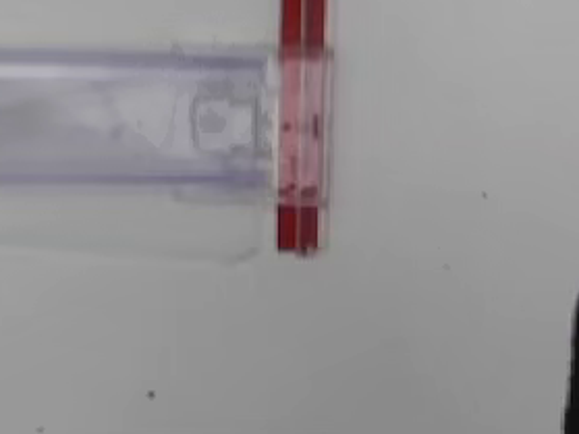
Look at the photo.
<question>What's the camera depth reading for pixel <451, 202>? (Unit: millimeters)</question>
<answer>Roughly 245 millimetres</answer>
<question>Say the depth of pixel <84, 19>. (Unit: millimeters)</question>
<answer>Roughly 224 millimetres</answer>
<question>Depth of pixel <455, 61> from the viewer? (Unit: millimeters)</question>
<answer>Roughly 231 millimetres</answer>
<question>how far is it pixel <202, 219> to pixel <451, 202>
(Unit: millimeters)</question>
<answer>Roughly 60 millimetres</answer>
<question>Find the distance between pixel <202, 219> and the camera. (Unit: millimeters)</question>
<answer>Roughly 245 millimetres</answer>
<question>Camera distance of pixel <430, 15>? (Unit: millimeters)</question>
<answer>Roughly 226 millimetres</answer>
<question>How far from pixel <455, 61> is pixel <430, 15>? (Unit: millimeters)</question>
<answer>Roughly 12 millimetres</answer>
